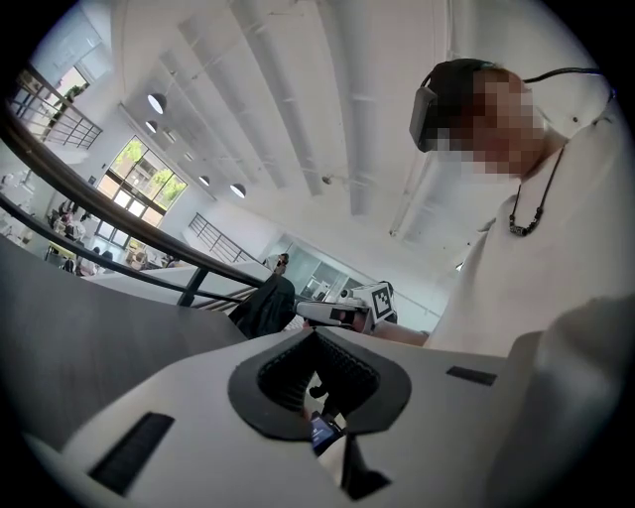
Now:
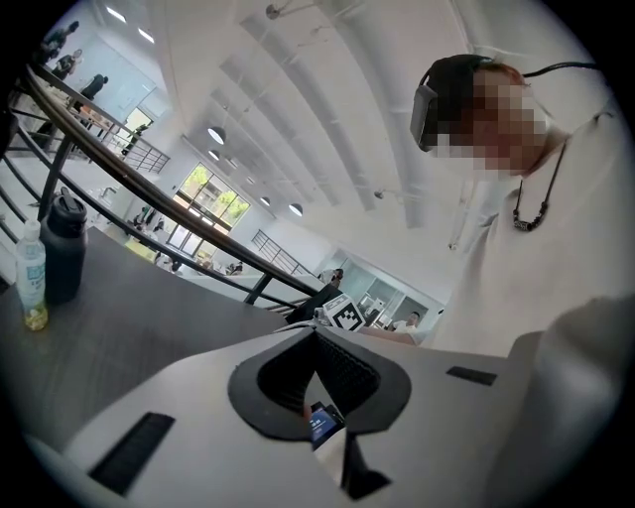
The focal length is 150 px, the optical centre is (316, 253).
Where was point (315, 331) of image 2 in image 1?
on the gripper
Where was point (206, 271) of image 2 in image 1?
[124, 270]
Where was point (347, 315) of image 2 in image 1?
hidden
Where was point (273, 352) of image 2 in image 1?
on the gripper
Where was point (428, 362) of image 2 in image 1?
on the gripper
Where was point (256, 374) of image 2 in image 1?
on the gripper
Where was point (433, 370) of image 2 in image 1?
on the gripper
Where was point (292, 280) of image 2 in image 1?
[232, 272]
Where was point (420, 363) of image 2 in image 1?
on the gripper
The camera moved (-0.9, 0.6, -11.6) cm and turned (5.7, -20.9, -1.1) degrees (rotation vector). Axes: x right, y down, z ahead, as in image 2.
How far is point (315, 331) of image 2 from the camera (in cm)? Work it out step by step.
Same point in image 1: it moves with the camera, so can't triangulate
Estimated depth: about 9.8 cm
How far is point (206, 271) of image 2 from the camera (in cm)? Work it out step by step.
Same point in image 1: (124, 270)
Lens distortion: too large to triangulate
Estimated depth: about 70.2 cm
